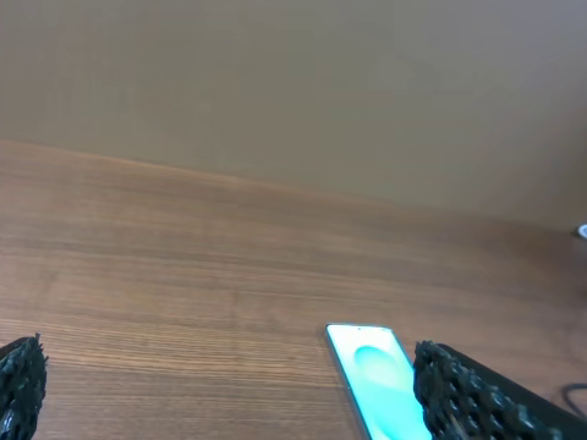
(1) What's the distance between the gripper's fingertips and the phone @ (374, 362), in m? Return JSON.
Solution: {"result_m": 0.288}
